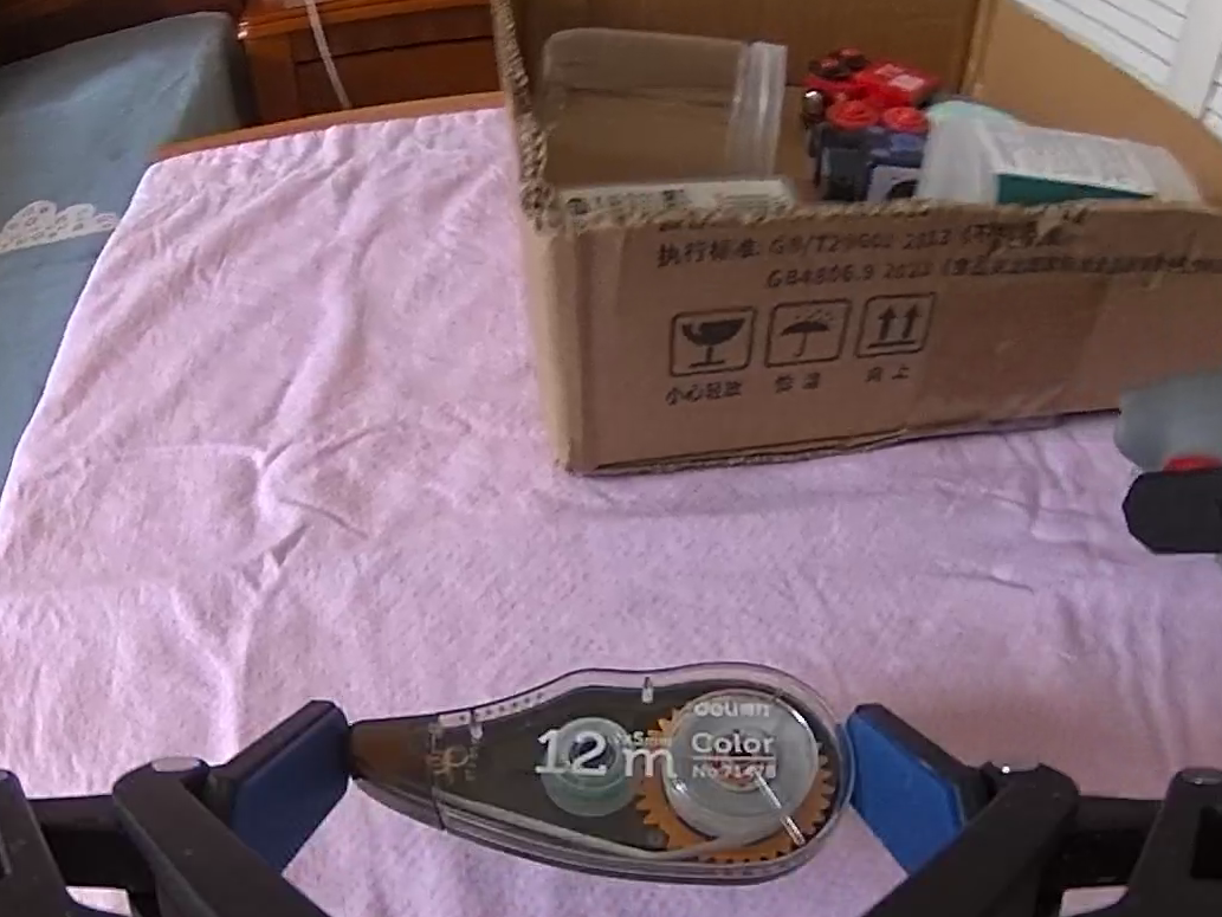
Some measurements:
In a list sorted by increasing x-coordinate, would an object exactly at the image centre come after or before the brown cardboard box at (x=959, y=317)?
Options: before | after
before
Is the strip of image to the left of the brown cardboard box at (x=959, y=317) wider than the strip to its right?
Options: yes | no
yes
